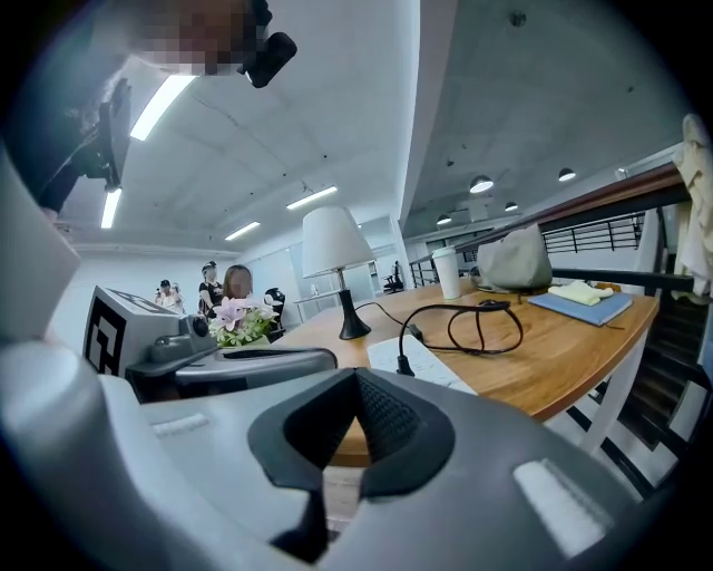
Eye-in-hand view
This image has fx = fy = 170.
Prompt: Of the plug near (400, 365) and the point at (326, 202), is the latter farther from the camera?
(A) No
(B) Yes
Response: B

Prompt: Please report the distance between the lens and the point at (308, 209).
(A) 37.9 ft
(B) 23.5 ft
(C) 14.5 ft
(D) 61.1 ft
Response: C

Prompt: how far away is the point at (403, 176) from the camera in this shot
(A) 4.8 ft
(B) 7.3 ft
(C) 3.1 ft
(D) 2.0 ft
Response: B

